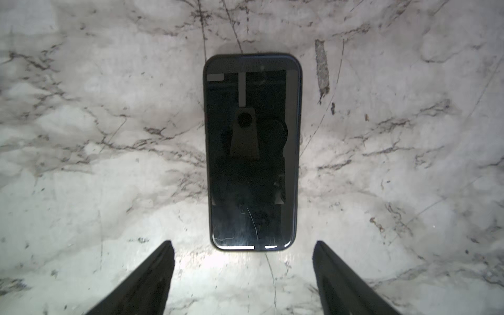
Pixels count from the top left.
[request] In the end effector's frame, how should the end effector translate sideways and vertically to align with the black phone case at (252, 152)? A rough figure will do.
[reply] right: 0.01m, up: 0.02m
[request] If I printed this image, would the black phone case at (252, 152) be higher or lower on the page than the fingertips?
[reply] higher
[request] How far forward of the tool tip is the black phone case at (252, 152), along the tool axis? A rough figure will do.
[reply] 0.07m
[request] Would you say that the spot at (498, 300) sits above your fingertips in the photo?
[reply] no
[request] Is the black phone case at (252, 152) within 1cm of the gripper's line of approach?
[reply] no
